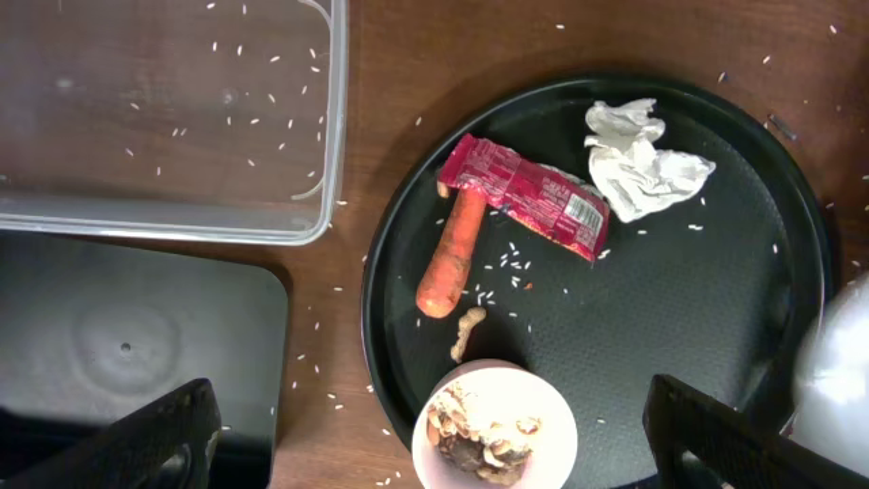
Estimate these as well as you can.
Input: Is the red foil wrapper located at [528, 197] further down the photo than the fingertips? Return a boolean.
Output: False.
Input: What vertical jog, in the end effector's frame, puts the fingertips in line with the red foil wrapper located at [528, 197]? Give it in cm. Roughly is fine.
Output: 3 centimetres down.
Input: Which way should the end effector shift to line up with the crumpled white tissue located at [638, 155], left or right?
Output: Right.
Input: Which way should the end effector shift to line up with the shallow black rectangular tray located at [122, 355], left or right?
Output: Left.
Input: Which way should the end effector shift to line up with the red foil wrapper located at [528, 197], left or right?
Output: Right.
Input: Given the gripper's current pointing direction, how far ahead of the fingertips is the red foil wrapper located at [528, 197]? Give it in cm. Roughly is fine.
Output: Approximately 22 centimetres.
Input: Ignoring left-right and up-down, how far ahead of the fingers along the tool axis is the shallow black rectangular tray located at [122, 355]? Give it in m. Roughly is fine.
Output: Approximately 0.20 metres.
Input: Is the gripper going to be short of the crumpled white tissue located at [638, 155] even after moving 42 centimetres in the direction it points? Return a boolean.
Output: False
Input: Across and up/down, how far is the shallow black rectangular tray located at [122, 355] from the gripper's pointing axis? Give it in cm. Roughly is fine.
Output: 25 centimetres left, then 16 centimetres down.
